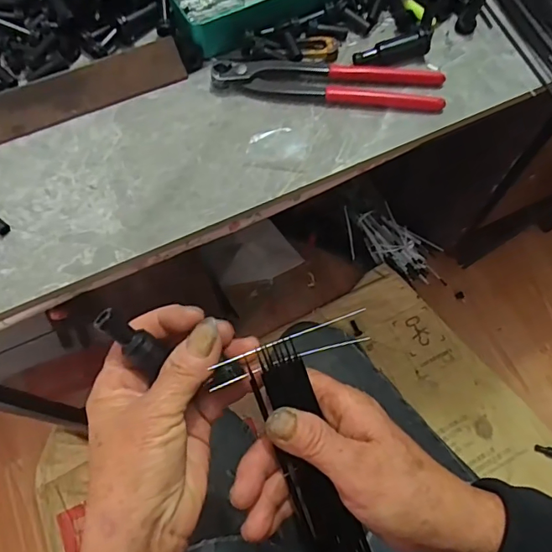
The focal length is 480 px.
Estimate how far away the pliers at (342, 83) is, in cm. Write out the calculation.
Opposite edges: (211, 84), (444, 99)
Real size across the line of sight ≈ 19.9 cm
Size in pixels = √((444 - 211)² + (99 - 84)²) = 233 px
Depth = focal length · real size / size in pixels = 480 · 19.9 / 233 = 41.0 cm
